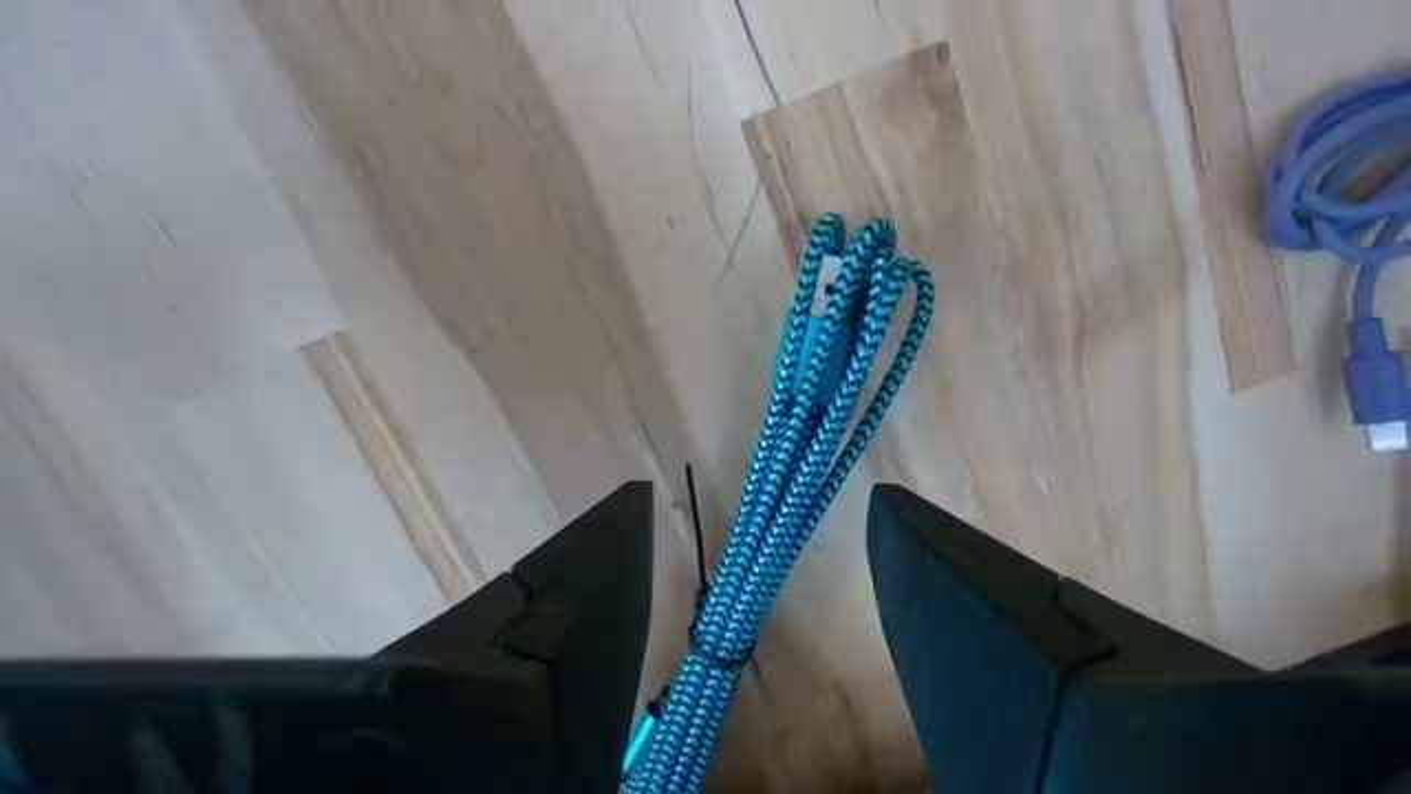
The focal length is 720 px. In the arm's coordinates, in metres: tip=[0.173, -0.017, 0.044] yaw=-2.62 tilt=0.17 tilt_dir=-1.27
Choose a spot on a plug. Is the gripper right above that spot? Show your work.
Plug: pixel (1374, 371)
Where the gripper would land: (753, 462)
Error right in the image ≈ 0.142 m
Error up in the image ≈ 0.015 m
Image right, in the arm's axes = (cos(yaw), sin(yaw)) = (cos(-2.62), sin(-2.62)) = (-0.867, -0.498)
Image up, in the arm's axes = (-sin(yaw), cos(yaw)) = (0.498, -0.867)
Move = error right × image right + error up × image up = 0.142 × (-0.867, -0.498) + 0.015 × (0.498, -0.867) = (-0.116, -0.084) m
Goal = tip + move = (0.173, -0.017) + (-0.116, -0.084) = (0.057, -0.101) m
Distance to move = √((-0.116)² + (-0.084)²) = 0.143 m
Lined up (within 0.02 m)? 0.143 ≥ 0.02, so no
